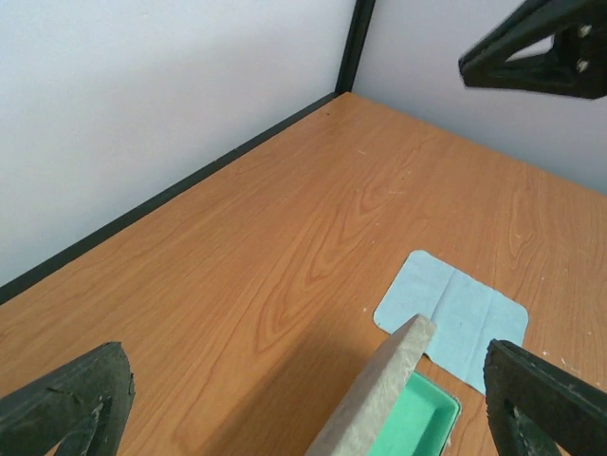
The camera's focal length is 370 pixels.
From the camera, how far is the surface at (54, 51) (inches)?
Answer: In this image, the depth of the surface at (54, 51) is roughly 11.4in.
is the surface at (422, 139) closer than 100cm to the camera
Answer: Yes
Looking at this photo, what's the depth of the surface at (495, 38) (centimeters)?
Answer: The surface at (495, 38) lies at roughly 22.4cm from the camera.
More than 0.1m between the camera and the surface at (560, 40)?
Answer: Yes
